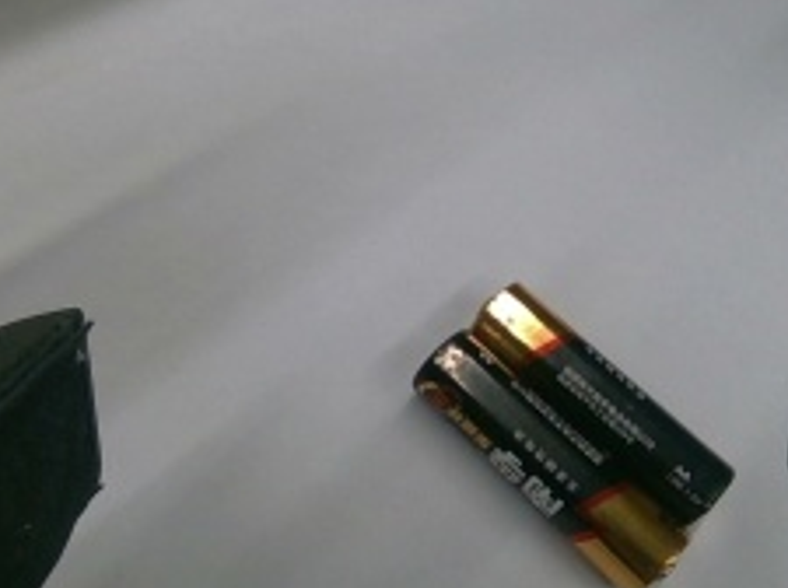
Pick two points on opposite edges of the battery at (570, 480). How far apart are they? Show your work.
Real size ≈ 5.1 cm
Endpoints: (436, 351), (665, 572)
Size in the image = √((665 − 436)² + (572 − 351)²) = 318 px
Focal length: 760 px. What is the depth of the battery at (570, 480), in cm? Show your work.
Depth = focal length × real size / size in the image = 760 × 5.1 / 318 = 12.2 cm
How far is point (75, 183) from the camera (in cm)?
15.1
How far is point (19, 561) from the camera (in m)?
0.073
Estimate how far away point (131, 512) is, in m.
0.120
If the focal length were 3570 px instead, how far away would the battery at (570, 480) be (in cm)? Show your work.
Depth = focal length × real size / size in the image = 3570 × 5.1 / 318 = 57.3 cm
